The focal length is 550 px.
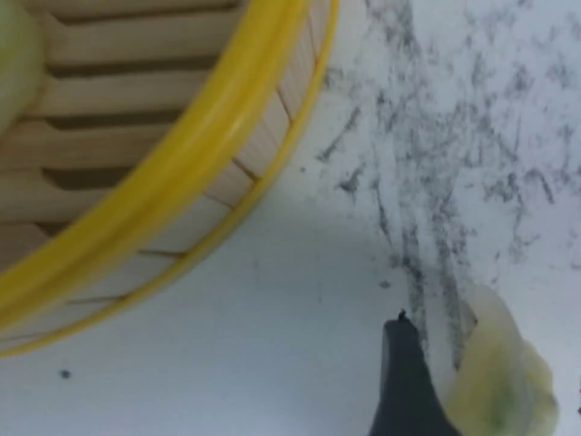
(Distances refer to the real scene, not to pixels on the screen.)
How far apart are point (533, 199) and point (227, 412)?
0.338 ft

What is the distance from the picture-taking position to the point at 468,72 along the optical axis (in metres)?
0.160

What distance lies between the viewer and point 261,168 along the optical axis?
140 millimetres

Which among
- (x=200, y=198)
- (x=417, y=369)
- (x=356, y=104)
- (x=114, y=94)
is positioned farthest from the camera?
(x=356, y=104)

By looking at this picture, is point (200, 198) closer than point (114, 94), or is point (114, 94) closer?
point (200, 198)

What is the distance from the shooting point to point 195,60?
0.460 feet

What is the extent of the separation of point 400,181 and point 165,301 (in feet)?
0.249

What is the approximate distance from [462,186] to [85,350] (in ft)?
0.386

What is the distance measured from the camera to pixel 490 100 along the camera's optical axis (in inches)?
6.22

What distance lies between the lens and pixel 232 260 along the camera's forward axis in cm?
15.9

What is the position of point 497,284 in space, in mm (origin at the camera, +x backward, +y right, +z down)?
(-150, 56, 18)

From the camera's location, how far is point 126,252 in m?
0.102

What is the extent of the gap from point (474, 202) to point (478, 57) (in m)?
0.043

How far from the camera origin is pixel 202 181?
0.102m

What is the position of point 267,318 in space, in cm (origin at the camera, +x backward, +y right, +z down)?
(-15.5, -0.7, 2.9)

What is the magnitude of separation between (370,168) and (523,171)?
42 mm

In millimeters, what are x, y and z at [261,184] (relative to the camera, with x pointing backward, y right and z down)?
(-150, -8, -9)

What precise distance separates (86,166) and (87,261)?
0.045 m

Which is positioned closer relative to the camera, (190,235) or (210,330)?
(190,235)

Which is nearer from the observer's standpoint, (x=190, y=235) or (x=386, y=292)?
(x=190, y=235)

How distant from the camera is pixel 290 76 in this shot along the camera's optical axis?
121mm

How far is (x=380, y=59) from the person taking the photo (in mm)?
164

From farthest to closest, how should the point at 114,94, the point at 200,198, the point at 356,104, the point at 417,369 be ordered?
the point at 356,104, the point at 114,94, the point at 200,198, the point at 417,369
